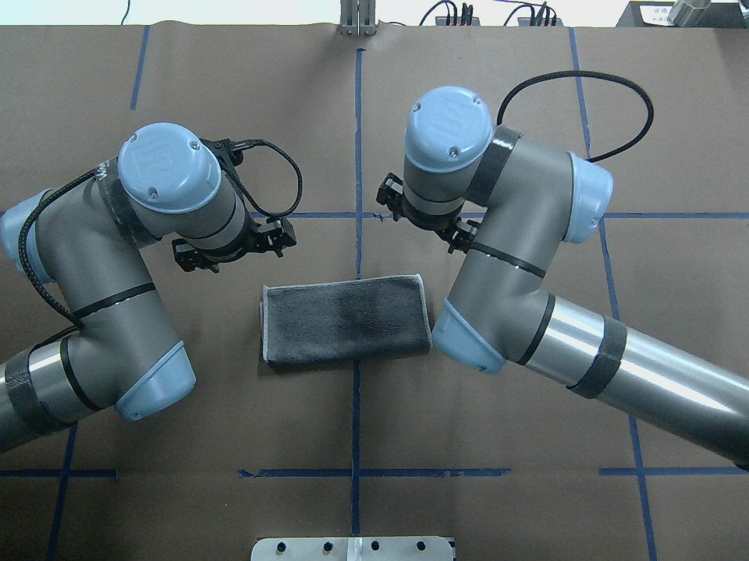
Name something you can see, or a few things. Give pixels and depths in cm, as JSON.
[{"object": "aluminium frame post", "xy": [357, 17], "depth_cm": 99.0}, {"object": "silver metal cylinder", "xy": [684, 13], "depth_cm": 107.9}]
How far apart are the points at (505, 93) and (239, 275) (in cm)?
57.3
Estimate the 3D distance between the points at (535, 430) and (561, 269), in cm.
25.5
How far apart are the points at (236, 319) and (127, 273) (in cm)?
35.1
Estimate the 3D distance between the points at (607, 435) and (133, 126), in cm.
91.1
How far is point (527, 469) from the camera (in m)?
0.76
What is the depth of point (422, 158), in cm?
49.7
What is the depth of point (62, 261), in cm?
47.2
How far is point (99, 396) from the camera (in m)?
0.48
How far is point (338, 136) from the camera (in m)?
0.95
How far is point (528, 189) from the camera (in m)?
0.49
